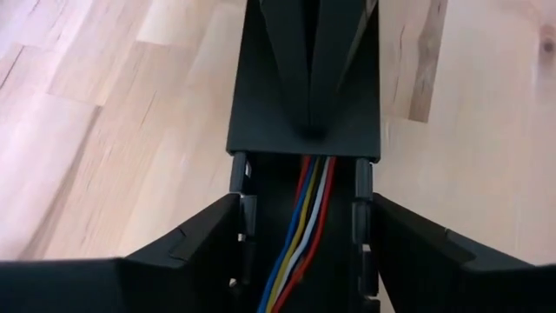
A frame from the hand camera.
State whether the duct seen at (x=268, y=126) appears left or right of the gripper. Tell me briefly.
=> The answer is left.
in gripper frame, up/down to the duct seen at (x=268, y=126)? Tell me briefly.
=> You need 3.3 centimetres up.
